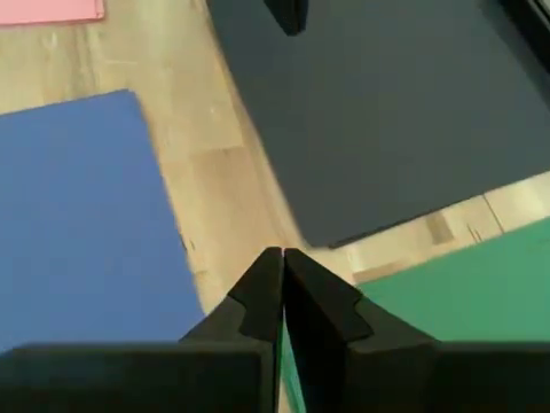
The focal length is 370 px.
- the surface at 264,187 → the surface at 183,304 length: 9.5 cm
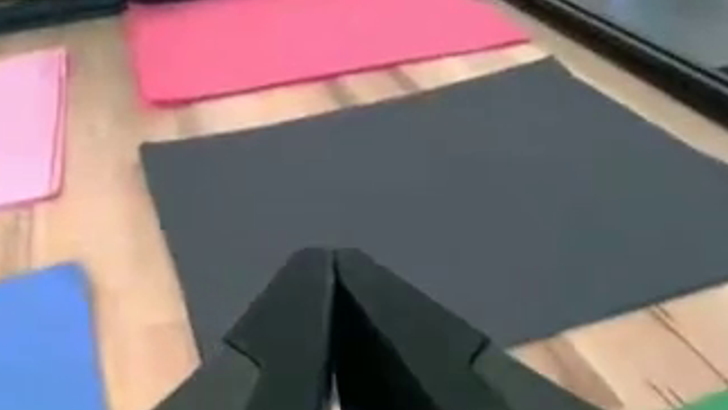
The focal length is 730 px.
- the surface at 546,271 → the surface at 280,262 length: 12.6 cm
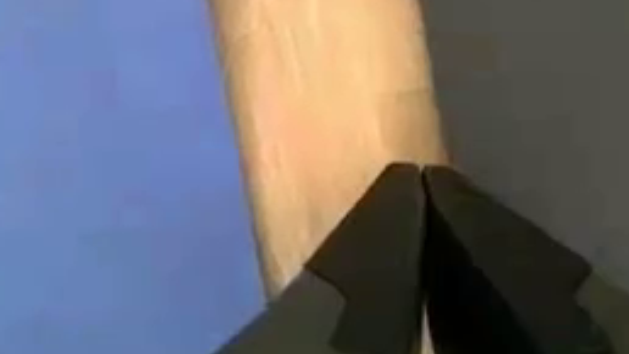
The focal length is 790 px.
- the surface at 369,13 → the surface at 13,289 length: 6.5 cm
